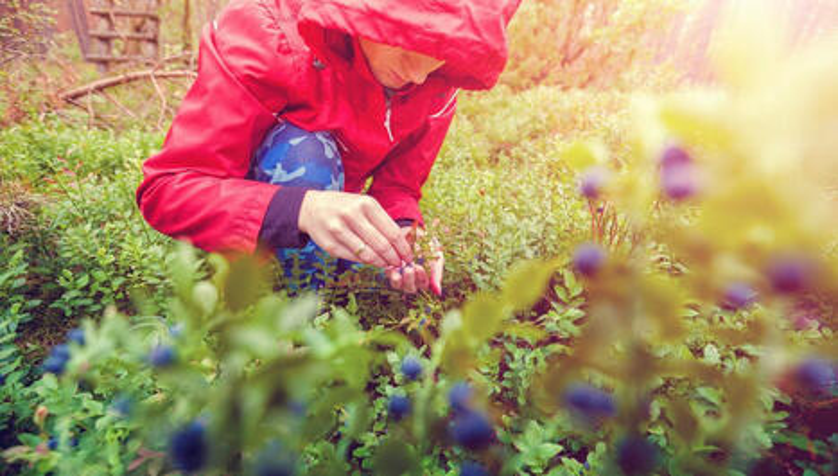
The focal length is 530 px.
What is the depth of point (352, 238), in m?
0.729
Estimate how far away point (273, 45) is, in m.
0.868
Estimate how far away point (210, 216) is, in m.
0.801
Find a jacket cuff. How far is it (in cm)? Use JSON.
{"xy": [284, 220], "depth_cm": 77.8}
